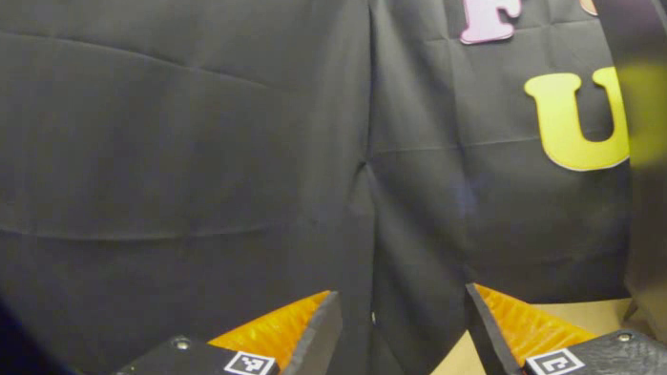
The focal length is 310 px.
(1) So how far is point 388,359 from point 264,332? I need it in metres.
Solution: 1.123 metres.
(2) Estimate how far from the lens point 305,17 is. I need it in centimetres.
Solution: 83.3 centimetres.
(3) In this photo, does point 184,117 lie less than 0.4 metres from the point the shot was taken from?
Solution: No.
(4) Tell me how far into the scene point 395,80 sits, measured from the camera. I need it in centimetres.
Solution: 94.8 centimetres.
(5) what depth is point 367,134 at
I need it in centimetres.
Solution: 100.4 centimetres.
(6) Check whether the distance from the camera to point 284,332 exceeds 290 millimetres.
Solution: No.
